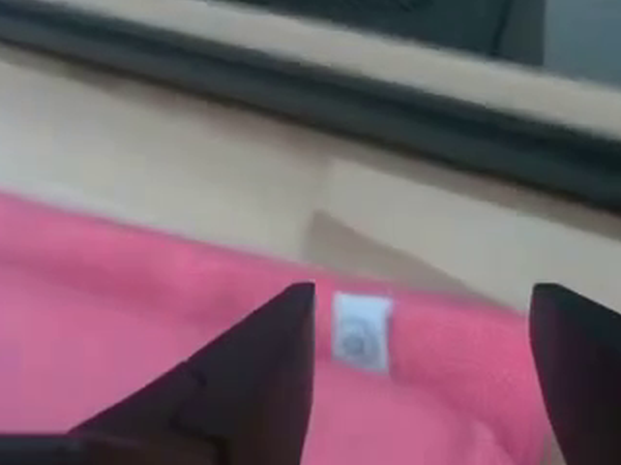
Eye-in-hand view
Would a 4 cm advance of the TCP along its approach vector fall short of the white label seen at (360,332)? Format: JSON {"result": true}
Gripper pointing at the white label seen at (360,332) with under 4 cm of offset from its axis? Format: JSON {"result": false}
